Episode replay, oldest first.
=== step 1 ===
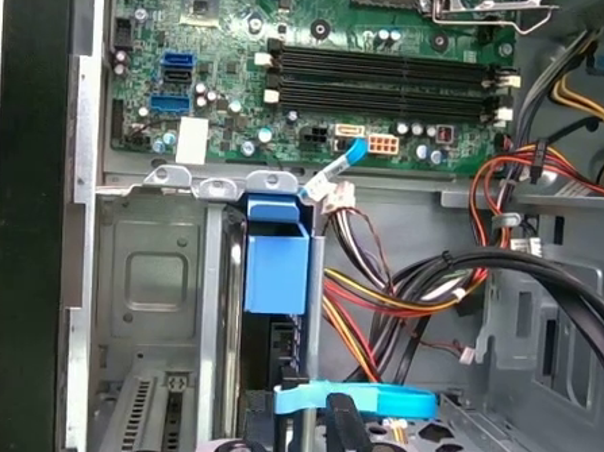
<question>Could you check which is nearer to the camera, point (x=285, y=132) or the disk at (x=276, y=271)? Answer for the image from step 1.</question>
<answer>disk at (x=276, y=271)</answer>
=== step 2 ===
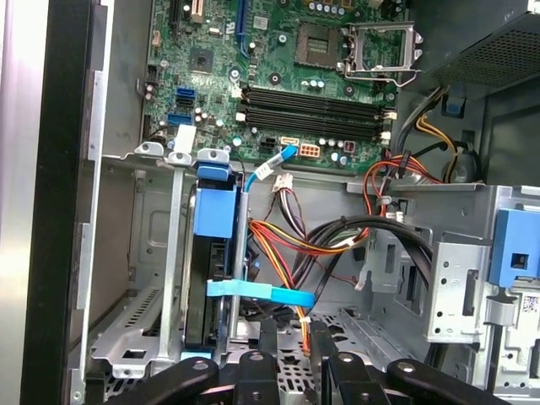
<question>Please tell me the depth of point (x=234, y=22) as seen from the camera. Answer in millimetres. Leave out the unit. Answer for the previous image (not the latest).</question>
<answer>308</answer>
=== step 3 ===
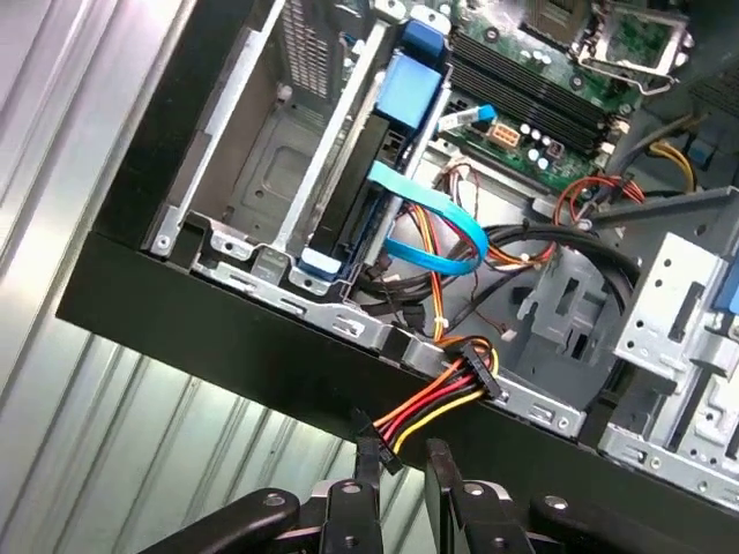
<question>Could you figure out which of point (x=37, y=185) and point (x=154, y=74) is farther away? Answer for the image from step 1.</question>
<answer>point (x=154, y=74)</answer>
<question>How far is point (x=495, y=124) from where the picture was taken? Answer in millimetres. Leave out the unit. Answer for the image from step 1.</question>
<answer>343</answer>
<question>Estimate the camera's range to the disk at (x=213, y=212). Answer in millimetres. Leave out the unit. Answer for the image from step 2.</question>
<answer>184</answer>
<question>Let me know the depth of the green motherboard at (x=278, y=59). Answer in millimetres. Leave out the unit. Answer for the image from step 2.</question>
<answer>324</answer>
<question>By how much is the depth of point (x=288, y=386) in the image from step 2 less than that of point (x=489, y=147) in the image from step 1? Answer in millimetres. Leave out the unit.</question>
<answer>151</answer>
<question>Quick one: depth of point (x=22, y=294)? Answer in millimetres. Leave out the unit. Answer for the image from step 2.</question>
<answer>159</answer>
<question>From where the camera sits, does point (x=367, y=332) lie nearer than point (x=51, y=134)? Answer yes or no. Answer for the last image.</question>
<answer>Yes.</answer>
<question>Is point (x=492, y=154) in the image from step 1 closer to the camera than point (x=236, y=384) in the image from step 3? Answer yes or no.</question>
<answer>No.</answer>
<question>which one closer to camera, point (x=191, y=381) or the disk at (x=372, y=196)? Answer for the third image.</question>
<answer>disk at (x=372, y=196)</answer>
